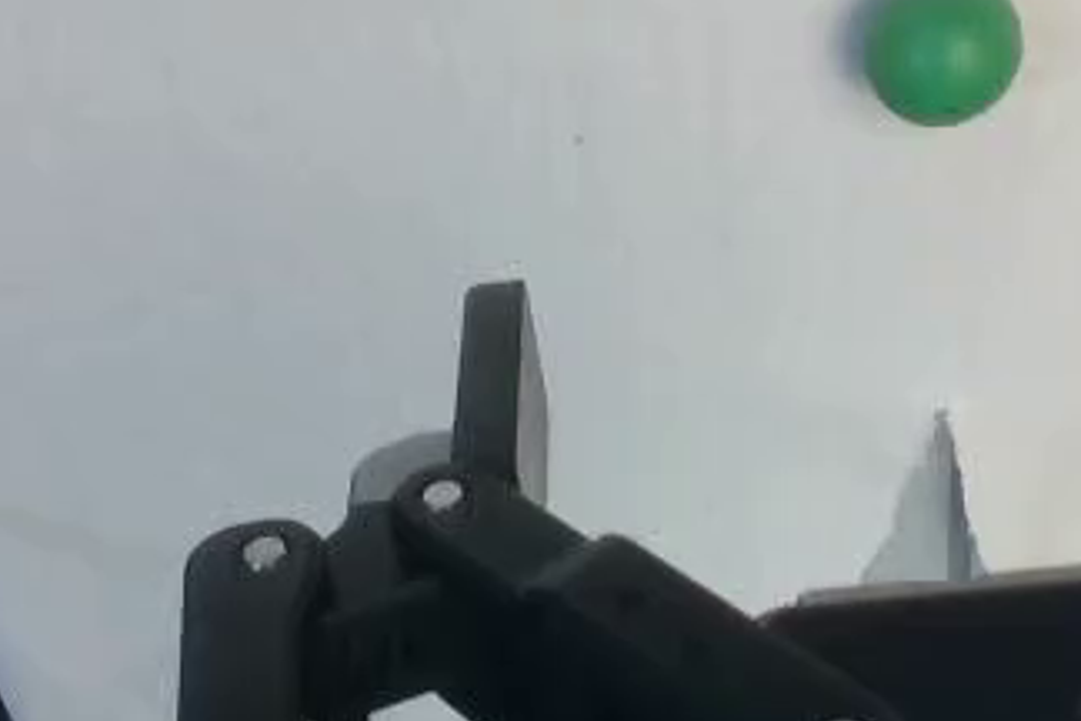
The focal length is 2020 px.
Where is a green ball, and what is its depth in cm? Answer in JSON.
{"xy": [945, 35], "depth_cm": 55.6}
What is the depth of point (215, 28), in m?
0.60
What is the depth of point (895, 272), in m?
0.66
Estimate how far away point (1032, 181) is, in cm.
63.2
